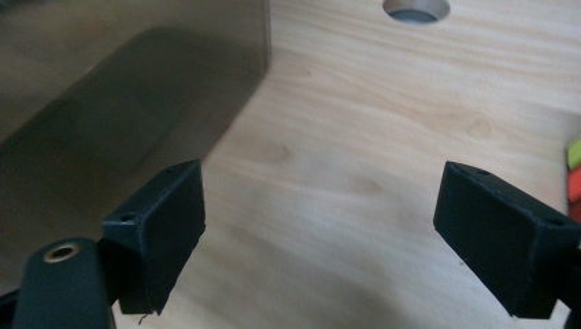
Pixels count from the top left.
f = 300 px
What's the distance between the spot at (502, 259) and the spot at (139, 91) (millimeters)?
It's about 213 mm.
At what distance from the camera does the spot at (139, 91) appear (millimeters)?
Somewhere near 201 mm.
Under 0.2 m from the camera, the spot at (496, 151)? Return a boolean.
true
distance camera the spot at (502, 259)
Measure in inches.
Maybe 2.8 in.
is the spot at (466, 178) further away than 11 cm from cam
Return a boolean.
false
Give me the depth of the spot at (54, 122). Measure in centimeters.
I'd say 19.0 cm.
